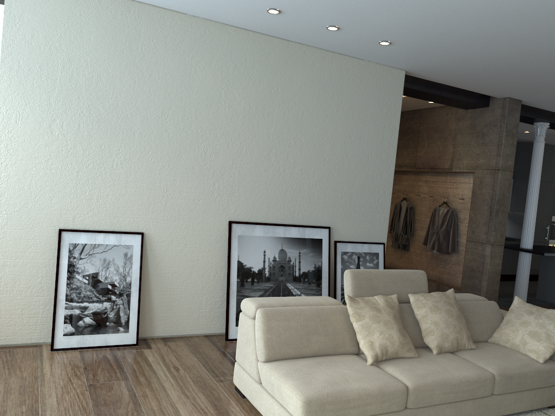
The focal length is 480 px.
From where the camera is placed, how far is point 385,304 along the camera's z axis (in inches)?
140

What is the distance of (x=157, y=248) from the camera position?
4.43m

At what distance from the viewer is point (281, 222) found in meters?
4.98

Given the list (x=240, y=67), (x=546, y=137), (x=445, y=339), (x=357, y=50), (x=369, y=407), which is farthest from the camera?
(x=546, y=137)

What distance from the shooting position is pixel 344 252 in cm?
534

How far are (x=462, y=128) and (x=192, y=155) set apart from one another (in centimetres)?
436

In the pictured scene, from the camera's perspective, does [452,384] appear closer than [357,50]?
Yes

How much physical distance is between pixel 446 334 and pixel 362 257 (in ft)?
6.12

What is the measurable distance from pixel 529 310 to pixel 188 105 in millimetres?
3459

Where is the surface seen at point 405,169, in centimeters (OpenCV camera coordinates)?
(213, -64, 803)

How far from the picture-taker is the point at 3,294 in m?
3.89

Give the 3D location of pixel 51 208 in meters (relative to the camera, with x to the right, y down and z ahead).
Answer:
(-1.88, 0.01, 3.99)

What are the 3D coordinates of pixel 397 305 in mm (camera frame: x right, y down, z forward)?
(908, 739, 3651)

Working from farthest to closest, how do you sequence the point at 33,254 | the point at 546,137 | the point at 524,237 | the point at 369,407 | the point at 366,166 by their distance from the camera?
1. the point at 546,137
2. the point at 524,237
3. the point at 366,166
4. the point at 33,254
5. the point at 369,407

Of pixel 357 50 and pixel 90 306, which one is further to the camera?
pixel 357 50

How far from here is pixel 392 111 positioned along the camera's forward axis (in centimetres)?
552

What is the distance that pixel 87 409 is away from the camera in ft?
9.96

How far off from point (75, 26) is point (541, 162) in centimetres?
675

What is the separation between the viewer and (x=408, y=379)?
10.1 feet

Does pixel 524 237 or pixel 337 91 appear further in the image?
pixel 524 237

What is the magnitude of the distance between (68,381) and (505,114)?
5945mm

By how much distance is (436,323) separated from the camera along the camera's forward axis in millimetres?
3657

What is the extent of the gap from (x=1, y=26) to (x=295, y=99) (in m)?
6.97
